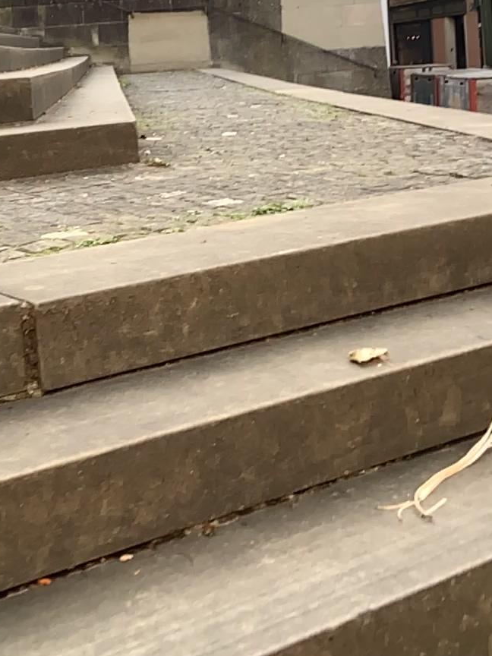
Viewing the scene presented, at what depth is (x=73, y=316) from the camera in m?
1.94

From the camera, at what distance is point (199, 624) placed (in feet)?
4.86

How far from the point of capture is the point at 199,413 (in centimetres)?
175

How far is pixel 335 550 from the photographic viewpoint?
1665 mm

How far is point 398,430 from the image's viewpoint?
2.00 metres

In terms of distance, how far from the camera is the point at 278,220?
239 centimetres

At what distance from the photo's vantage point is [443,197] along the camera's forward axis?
8.49 ft

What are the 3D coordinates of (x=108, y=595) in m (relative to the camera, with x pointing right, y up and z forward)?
(-0.17, -0.33, 1.56)

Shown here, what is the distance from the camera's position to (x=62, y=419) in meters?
1.77

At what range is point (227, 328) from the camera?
213 centimetres

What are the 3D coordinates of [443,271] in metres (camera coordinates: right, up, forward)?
(0.39, 0.11, 2.45)
